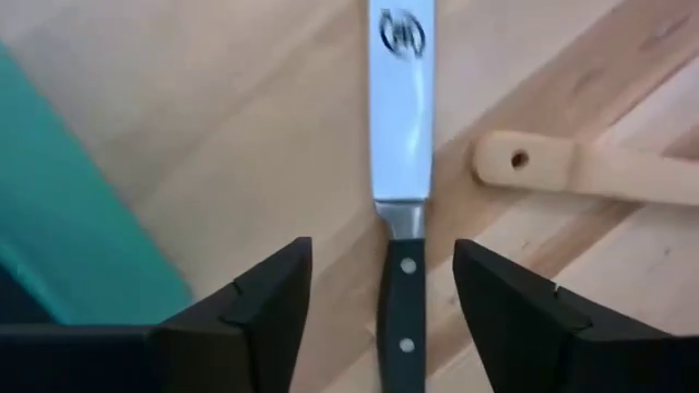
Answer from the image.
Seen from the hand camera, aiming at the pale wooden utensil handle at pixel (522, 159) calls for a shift up.
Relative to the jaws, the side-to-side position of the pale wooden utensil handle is 6.4 cm right.
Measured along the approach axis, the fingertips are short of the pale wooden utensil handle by 5.5 cm.
